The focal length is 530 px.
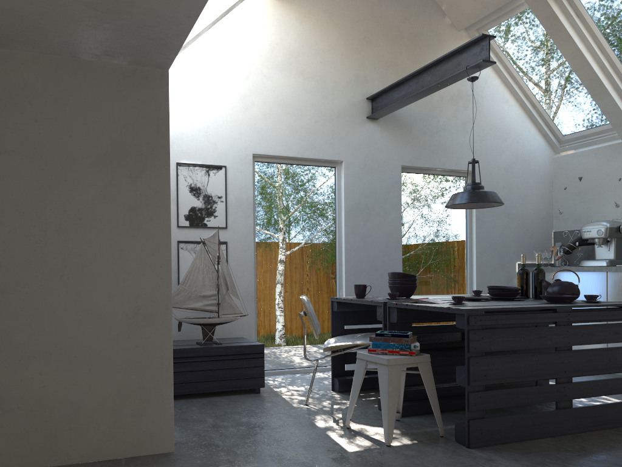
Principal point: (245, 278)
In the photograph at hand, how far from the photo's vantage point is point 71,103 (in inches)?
109

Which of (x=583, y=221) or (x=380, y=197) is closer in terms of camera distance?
(x=380, y=197)

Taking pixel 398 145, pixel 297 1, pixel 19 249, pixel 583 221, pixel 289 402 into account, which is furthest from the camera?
pixel 583 221

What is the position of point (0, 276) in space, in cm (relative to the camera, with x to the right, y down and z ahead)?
(-123, -1, 267)

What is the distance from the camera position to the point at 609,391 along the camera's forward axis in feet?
11.1

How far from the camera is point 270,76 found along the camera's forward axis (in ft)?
16.7

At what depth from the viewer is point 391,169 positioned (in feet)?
18.2

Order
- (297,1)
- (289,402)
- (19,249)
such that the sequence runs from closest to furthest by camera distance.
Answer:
(19,249) < (289,402) < (297,1)

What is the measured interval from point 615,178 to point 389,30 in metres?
2.84

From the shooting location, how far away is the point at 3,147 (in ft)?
8.75

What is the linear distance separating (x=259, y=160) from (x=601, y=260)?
3.61 meters

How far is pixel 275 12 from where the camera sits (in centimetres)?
510

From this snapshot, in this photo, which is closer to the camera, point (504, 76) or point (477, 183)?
point (477, 183)

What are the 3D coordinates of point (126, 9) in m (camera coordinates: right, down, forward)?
(-0.49, -1.15, 2.27)

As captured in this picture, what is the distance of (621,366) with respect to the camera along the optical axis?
11.2 ft

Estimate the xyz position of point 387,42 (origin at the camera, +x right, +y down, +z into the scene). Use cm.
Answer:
(150, -246, 553)

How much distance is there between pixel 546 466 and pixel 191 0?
280cm

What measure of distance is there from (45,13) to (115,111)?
63 cm

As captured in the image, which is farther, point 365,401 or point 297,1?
point 297,1

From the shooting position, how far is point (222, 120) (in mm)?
4931

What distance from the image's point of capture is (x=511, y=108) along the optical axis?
20.0 ft

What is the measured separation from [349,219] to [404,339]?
7.83 feet

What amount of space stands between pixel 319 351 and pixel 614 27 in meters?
4.10
